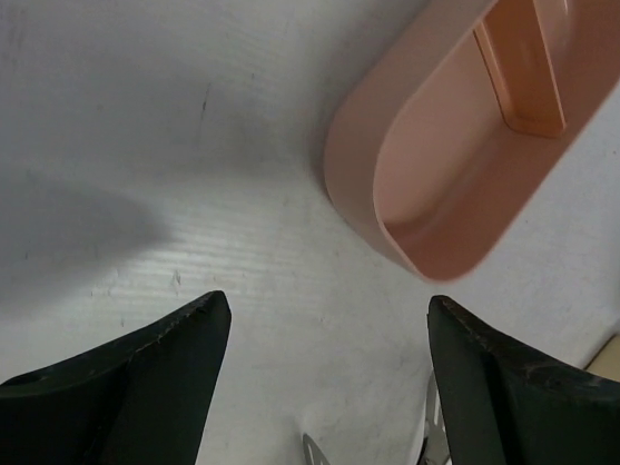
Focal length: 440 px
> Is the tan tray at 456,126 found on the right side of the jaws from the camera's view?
yes
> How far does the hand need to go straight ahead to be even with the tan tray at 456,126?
4.8 inches
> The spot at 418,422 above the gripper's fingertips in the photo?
no
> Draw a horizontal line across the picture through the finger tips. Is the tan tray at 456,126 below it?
no
